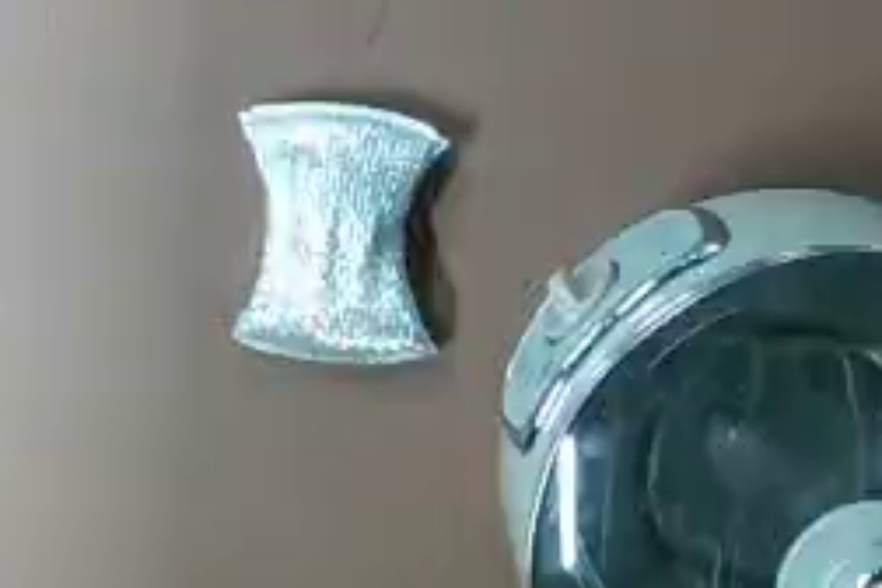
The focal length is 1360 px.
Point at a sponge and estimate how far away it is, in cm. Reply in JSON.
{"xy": [341, 239], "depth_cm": 62.1}
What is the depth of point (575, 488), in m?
0.563
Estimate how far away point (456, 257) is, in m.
0.632
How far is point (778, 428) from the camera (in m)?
0.628
